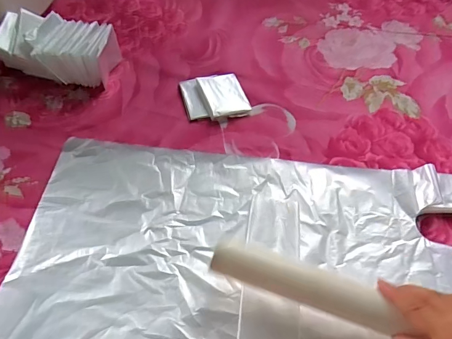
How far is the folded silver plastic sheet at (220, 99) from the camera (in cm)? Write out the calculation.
Endpoints: (196, 79), (251, 110)
True span ≈ 9.9 cm
Span in pixels = √((251 - 196)² + (110 - 79)²) = 63 px
Focal length ≈ 360 px
Distance from the camera = focal length · true span / span in pixels = 360 · 9.9 / 63 = 56.6 cm
